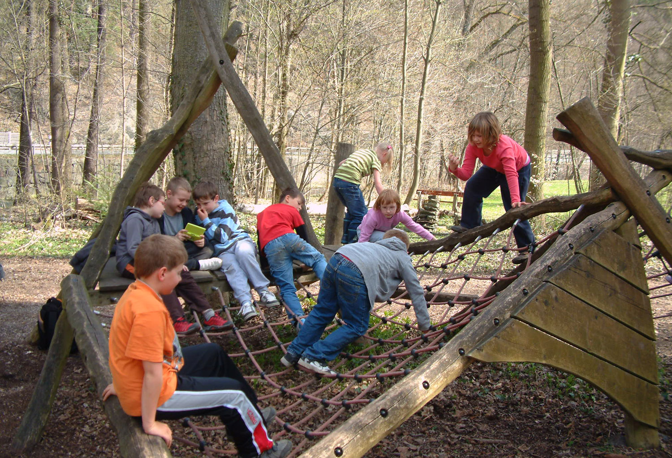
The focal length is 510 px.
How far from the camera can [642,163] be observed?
10.8ft

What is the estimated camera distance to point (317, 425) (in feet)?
12.1

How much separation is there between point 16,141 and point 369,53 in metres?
19.9

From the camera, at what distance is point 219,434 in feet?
11.9

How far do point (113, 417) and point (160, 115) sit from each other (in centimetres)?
1156

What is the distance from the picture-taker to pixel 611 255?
9.00 ft

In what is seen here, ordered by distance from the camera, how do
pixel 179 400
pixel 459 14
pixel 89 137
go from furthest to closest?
pixel 459 14
pixel 89 137
pixel 179 400

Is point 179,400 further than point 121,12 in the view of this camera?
No

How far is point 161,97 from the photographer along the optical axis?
12539 millimetres

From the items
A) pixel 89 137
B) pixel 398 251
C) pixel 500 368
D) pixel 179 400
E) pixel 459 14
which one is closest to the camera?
pixel 179 400

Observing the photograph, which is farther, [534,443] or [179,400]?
[534,443]

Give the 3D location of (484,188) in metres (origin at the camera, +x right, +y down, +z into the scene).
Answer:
(1.26, -0.34, 4.30)

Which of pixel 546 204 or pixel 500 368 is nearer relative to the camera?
pixel 546 204

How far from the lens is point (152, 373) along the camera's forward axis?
5.87 ft

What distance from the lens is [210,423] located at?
3820 millimetres

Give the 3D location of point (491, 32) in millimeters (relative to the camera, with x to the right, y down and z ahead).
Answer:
(5550, -7048, 18250)

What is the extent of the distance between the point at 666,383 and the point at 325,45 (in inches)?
386

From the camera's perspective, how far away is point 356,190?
5305mm

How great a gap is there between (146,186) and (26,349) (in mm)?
2081

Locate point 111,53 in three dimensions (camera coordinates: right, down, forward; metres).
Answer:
(-6.05, -4.74, 13.73)

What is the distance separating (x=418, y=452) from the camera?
3.23 m

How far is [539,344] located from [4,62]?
40.2 feet

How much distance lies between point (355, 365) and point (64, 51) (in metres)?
11.7
